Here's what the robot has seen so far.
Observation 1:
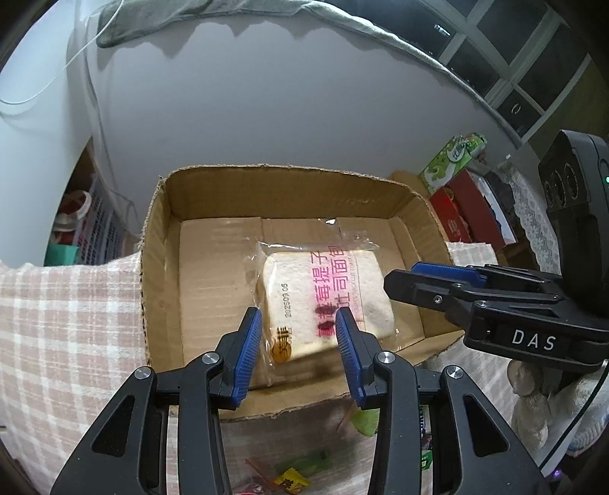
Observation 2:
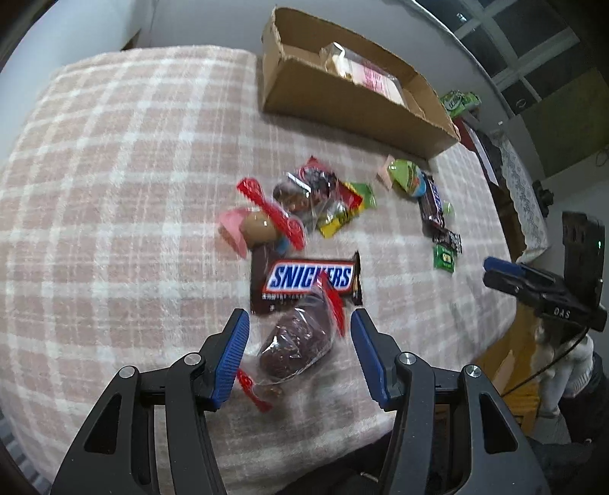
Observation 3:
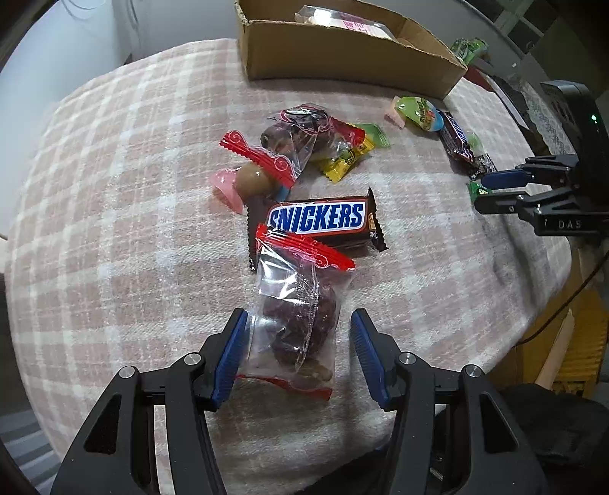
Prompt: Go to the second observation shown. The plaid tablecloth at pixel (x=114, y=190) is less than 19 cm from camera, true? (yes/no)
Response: yes

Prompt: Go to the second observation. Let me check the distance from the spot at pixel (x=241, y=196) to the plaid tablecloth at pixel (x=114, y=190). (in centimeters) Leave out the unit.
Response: 9.5

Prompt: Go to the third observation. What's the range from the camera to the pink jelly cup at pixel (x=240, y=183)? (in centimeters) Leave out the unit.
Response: 13.2

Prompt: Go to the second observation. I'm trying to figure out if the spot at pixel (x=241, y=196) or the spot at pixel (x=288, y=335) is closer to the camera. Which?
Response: spot at pixel (x=288, y=335)

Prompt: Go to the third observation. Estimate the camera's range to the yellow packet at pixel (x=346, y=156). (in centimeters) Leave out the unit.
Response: 15.2

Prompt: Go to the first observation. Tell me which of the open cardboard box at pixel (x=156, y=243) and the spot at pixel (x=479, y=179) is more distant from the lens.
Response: spot at pixel (x=479, y=179)

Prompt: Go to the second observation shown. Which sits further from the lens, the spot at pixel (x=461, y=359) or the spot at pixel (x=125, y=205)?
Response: spot at pixel (x=461, y=359)

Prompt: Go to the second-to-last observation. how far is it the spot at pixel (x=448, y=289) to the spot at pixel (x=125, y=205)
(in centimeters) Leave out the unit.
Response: 31.7

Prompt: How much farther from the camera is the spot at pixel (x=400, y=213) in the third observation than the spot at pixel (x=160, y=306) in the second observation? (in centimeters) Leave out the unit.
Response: 3.6

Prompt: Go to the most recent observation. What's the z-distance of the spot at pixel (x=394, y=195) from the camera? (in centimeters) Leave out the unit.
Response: 15.7

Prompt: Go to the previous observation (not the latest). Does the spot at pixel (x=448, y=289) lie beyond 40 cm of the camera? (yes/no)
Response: no

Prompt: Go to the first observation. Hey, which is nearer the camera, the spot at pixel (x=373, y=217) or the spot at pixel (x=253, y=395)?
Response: spot at pixel (x=253, y=395)

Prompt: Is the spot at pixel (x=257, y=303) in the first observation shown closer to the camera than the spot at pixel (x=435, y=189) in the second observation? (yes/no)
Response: yes

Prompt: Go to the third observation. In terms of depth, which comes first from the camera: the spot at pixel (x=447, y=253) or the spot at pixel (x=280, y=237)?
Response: spot at pixel (x=280, y=237)

